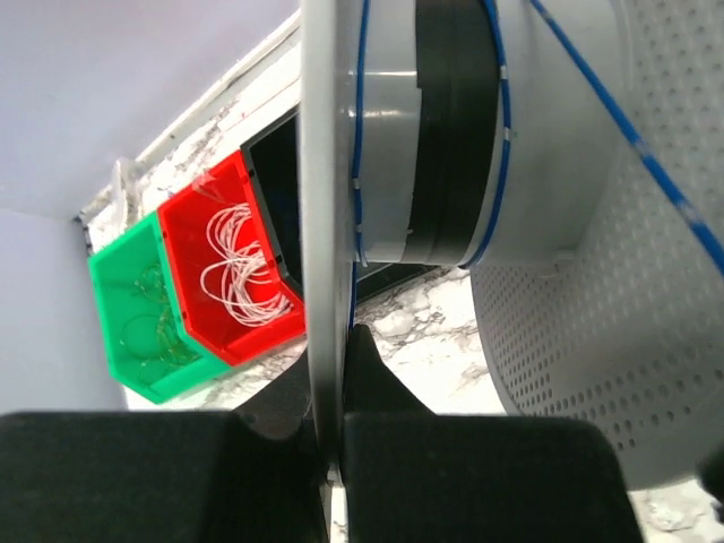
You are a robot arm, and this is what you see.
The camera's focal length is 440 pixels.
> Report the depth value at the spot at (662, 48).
9.2 centimetres
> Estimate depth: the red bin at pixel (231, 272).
49.5 centimetres
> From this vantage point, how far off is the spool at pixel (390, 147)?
10.6 centimetres
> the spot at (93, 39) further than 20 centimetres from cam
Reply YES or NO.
YES
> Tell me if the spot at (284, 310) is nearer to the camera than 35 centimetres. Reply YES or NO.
NO
